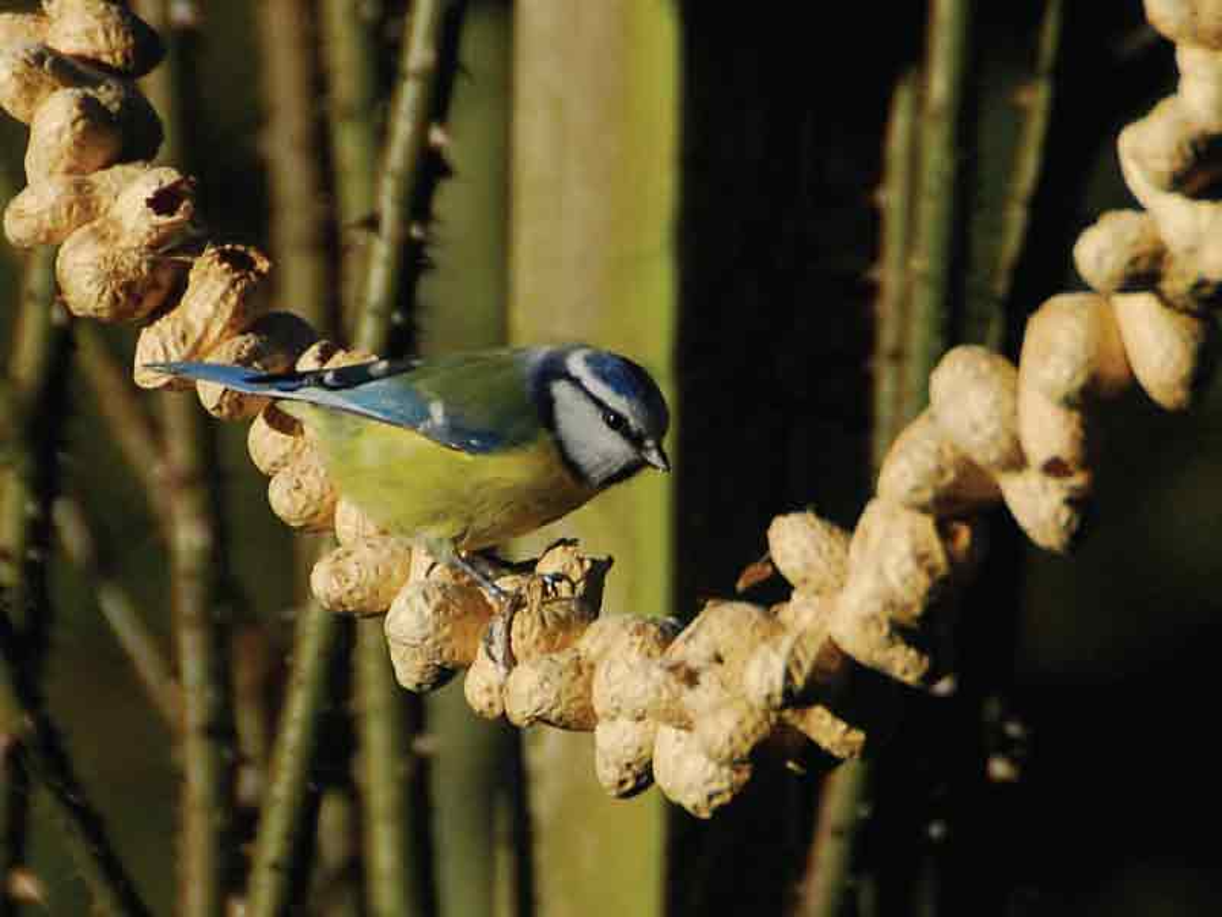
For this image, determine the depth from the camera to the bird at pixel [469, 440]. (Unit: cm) About 63.4 cm
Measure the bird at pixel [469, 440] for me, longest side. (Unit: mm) About 110 mm
